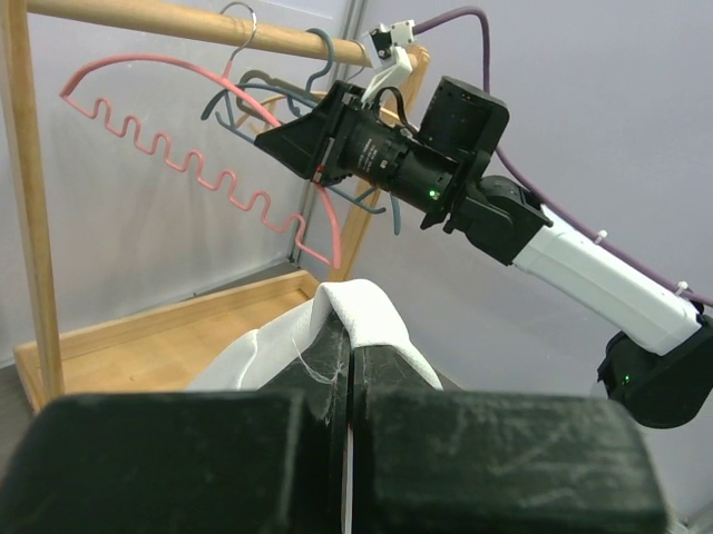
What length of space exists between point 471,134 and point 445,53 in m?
0.52

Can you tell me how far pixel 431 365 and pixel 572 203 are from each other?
1.526 feet

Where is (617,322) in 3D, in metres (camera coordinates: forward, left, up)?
(0.421, -0.254, -0.052)

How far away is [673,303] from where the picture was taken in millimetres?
402

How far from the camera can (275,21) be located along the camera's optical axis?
76.4cm

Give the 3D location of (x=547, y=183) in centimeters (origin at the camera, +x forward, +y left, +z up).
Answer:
(77.5, -34.0, 15.3)

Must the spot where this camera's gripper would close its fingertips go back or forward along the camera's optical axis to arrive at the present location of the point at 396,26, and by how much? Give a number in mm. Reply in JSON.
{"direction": "forward", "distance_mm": 230}

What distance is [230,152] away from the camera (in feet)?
2.78

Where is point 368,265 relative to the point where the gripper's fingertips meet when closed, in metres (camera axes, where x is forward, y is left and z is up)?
(0.917, -0.030, 0.026)

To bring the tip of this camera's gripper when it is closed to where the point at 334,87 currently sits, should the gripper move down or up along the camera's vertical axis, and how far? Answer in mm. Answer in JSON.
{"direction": "up", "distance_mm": 186}

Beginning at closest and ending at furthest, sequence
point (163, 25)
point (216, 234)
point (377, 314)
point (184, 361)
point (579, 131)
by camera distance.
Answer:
point (377, 314), point (163, 25), point (579, 131), point (184, 361), point (216, 234)

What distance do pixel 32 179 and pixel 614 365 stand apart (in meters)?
0.62

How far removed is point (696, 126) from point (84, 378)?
1.01 metres

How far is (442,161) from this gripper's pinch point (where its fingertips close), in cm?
29.2

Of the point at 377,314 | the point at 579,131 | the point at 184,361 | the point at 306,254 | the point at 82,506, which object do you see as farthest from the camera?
the point at 306,254

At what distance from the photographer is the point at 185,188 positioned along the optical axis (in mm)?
809

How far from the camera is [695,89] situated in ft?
2.04

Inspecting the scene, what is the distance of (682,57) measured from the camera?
24.42 inches

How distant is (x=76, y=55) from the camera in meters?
0.56

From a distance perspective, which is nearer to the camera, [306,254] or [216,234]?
[216,234]

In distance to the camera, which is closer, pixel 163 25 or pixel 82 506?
pixel 82 506

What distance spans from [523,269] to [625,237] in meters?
0.43

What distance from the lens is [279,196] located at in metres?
1.03

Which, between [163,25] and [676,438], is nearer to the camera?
[163,25]

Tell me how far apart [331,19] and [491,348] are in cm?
75.4

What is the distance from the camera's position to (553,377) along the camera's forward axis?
0.87 metres

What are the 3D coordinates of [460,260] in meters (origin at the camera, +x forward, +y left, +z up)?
(0.919, -0.219, 0.017)
